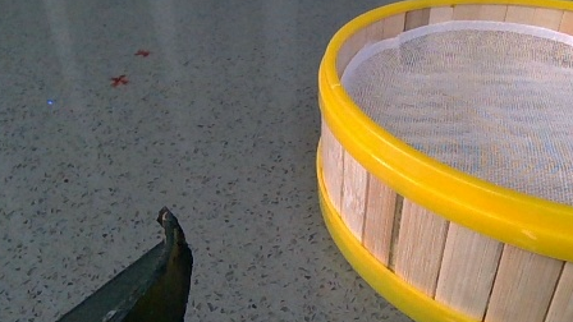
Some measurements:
> What's the approach-axis offset to the steamer basket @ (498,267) from the fingertips (cm)?
4.1 cm forward.
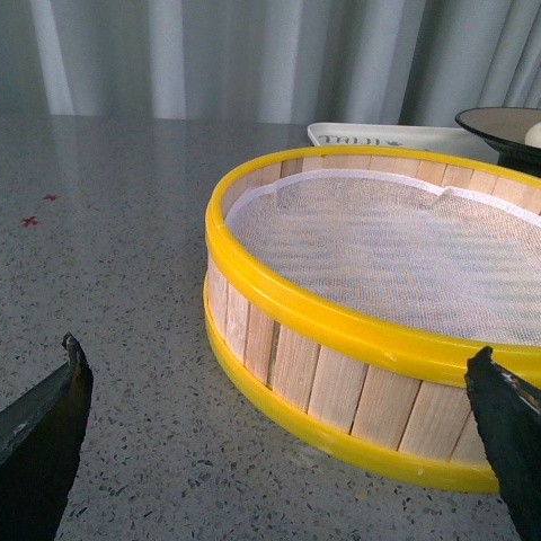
> What's the approach-axis offset to the steamer basket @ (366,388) from the fingertips (cm)?
4.1 cm forward.
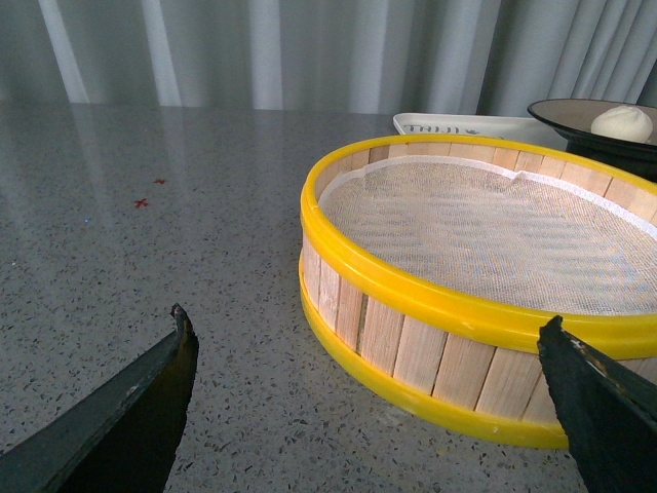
> What's the approach-axis offset to the steamer basket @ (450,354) from the fingertips (cm)?
4.1 cm forward.
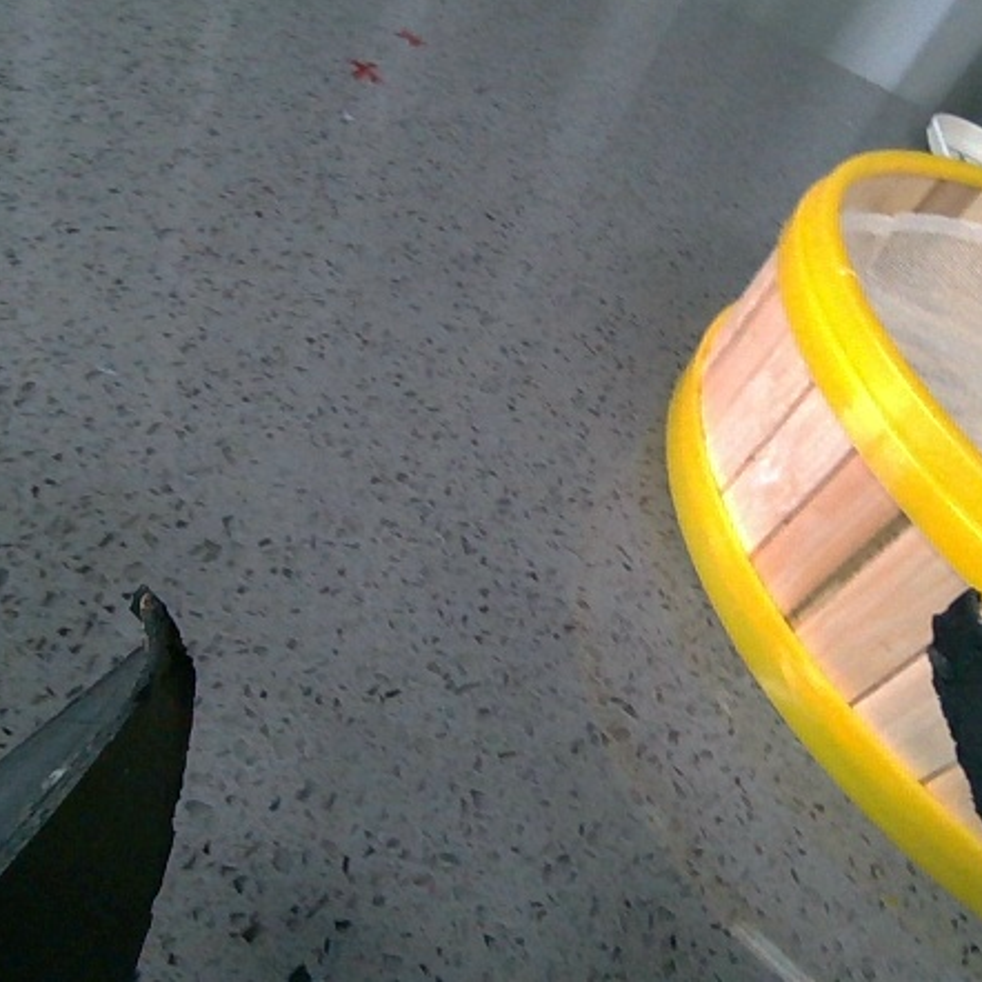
> What's the approach-axis offset to the steamer basket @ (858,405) from the fingertips (cm)?
7.3 cm forward.
